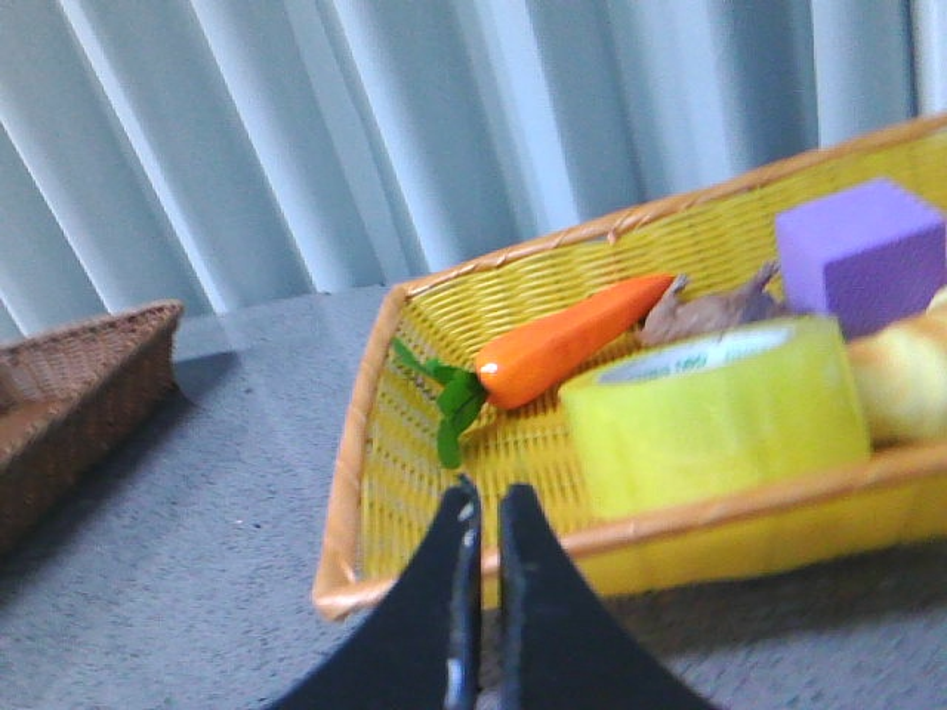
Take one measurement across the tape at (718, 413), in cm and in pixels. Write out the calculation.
True size ≈ 10.1 cm
Opposite edges: (577, 452), (855, 379)
Size in pixels = √((855 - 577)² + (452 - 379)²) = 287 px
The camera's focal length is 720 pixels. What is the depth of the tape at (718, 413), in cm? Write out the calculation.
Depth = focal length × true size / size in pixels = 720 × 10.1 / 287 = 25.3 cm
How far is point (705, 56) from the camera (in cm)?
58.9
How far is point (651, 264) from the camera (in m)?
0.47
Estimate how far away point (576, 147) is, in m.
0.65
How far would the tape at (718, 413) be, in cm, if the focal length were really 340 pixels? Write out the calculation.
Depth = focal length × true size / size in pixels = 340 × 10.1 / 287 = 12.0 cm
